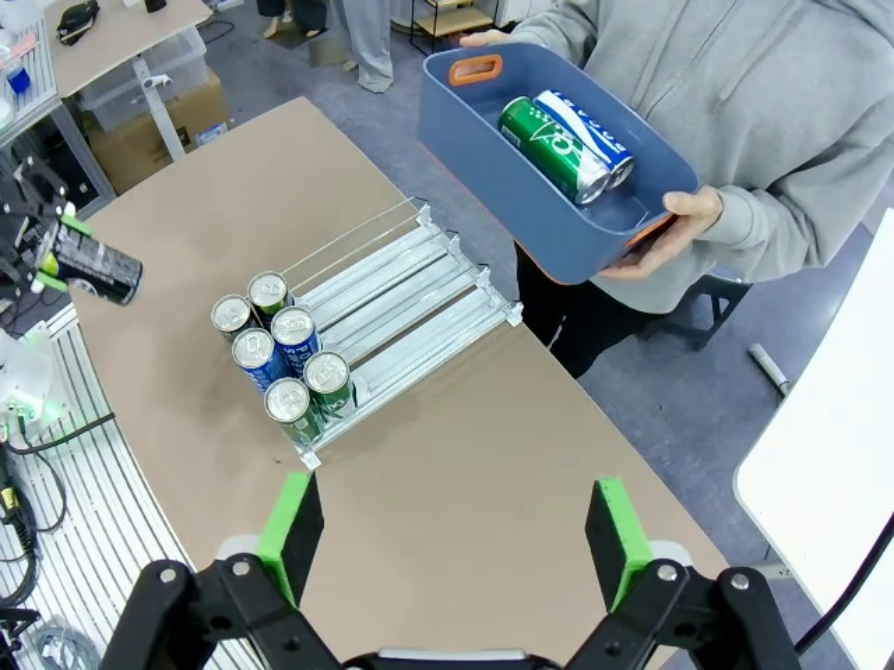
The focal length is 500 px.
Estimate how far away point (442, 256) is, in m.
0.790
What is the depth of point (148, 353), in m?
0.691
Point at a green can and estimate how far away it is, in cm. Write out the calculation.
Pixel: (327, 373)
Endpoints: (312, 393), (349, 376)
Size in pixels = sqrt((349 - 312)^2 + (393 - 376)^2) = 41 px
Physical size: about 4.6 cm
Distance = focal length * physical size / size in pixels = 500 * 4.6 / 41 = 56.1 cm
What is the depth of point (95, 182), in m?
1.488
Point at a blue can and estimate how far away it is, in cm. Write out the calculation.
Pixel: (294, 327)
Endpoints: (281, 349), (315, 329)
Size in pixels = sqrt((315 - 281)^2 + (349 - 329)^2) = 39 px
Physical size: about 4.6 cm
Distance = focal length * physical size / size in pixels = 500 * 4.6 / 39 = 59.0 cm
